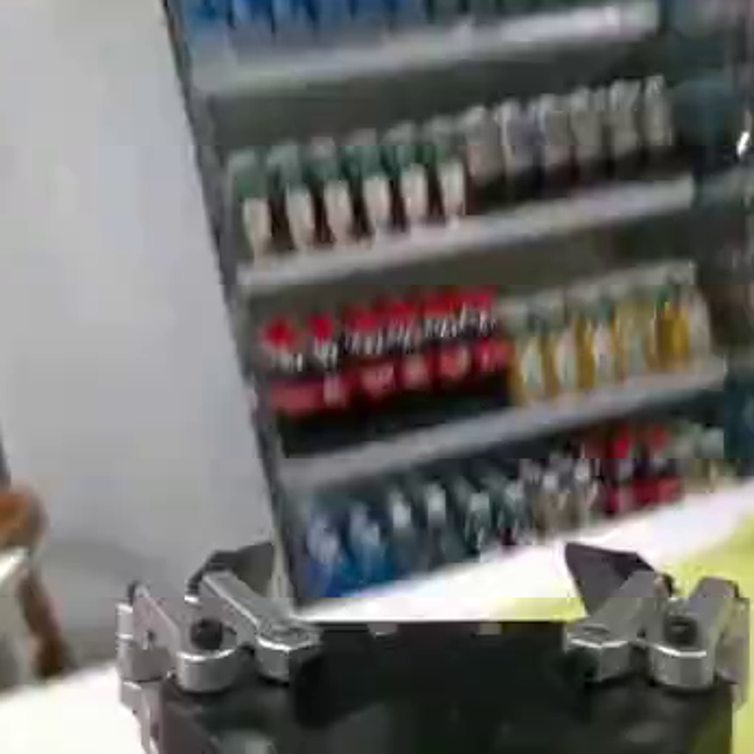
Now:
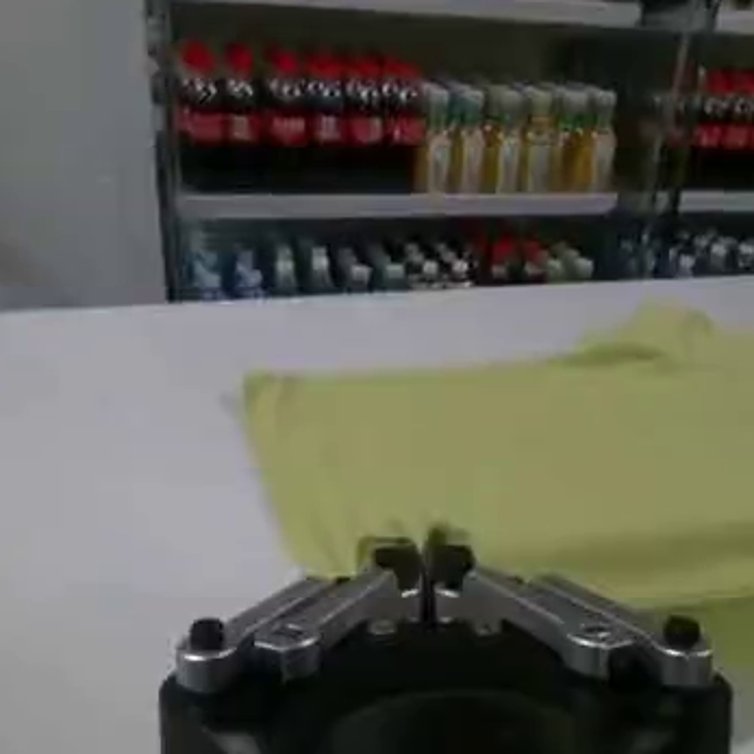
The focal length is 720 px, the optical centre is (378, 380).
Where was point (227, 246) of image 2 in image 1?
[337, 502]
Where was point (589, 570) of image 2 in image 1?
out of view
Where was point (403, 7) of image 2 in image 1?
[464, 243]
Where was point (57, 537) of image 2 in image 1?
out of view
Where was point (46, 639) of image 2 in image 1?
out of view
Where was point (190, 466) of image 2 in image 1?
out of view
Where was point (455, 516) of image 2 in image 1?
out of view
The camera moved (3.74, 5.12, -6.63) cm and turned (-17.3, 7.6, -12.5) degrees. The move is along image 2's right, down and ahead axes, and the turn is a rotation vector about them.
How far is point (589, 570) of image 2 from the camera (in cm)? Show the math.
Same point in image 1: out of view, so can't triangulate
Estimated depth ≈ 33.2 cm
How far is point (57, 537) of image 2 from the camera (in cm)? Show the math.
Same point in image 1: out of view, so can't triangulate
Estimated depth ≈ 34.3 cm
